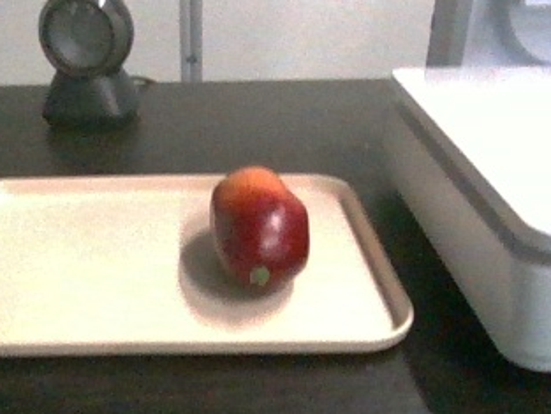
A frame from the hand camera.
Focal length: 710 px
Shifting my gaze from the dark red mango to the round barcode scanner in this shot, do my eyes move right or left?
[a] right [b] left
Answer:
b
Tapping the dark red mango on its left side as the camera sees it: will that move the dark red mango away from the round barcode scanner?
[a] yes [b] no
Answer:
a
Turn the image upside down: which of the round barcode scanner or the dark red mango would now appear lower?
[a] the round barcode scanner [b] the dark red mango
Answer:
a
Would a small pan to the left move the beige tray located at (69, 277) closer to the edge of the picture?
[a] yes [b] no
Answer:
b
